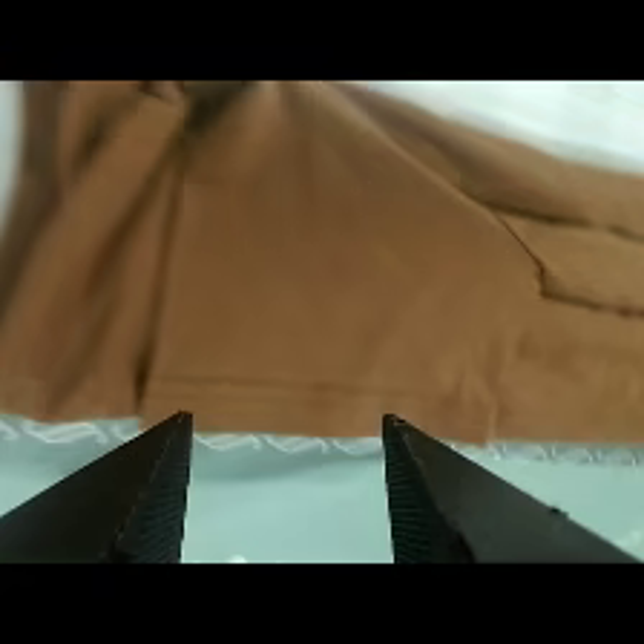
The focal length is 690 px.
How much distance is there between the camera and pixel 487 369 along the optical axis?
0.367 metres

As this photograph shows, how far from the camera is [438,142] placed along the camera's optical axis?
1.170 ft

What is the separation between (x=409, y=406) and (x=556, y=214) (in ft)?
0.471

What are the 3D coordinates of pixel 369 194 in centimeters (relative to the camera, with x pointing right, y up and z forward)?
(3.4, 6.8, 33.8)

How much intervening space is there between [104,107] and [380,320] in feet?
0.520

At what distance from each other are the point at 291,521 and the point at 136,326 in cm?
11.6

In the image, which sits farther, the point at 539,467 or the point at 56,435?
the point at 539,467

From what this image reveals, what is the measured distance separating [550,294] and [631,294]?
0.062 metres

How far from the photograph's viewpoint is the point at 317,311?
1.072ft

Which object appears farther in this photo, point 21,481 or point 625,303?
point 625,303

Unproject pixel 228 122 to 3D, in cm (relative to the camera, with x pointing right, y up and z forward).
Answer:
(-3.2, 9.5, 30.9)

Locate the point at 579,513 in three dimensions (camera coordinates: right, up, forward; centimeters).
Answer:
(15.9, -10.3, 39.3)

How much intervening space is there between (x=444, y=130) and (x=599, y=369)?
16.6 centimetres

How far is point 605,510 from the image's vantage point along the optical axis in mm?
401

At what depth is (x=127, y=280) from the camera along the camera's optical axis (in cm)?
28.7

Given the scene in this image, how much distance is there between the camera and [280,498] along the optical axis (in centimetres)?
31.8

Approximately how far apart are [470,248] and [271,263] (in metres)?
0.113

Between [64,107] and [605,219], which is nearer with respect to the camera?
[64,107]

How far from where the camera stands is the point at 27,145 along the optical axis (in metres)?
0.274

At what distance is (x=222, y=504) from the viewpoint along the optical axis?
307 mm

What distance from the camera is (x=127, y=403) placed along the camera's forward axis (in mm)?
286
